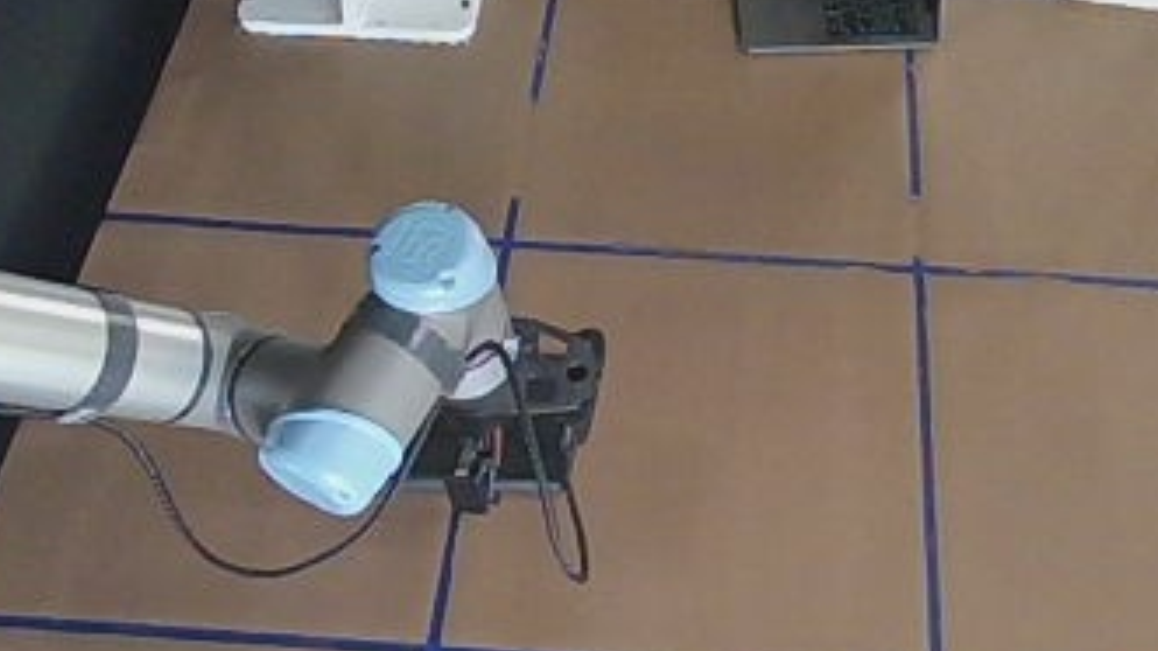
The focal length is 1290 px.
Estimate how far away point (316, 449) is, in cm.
76.3
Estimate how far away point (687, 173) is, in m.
1.309
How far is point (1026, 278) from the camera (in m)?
1.233
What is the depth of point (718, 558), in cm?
106.8
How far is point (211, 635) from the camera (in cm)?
103.2
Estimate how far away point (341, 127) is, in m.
1.346
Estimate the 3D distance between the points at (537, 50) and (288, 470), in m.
0.742
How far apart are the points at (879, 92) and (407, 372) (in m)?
0.742
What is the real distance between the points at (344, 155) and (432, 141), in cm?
8.9
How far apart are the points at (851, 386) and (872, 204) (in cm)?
21.5
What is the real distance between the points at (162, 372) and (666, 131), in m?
0.664
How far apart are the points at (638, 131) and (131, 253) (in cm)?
51.3
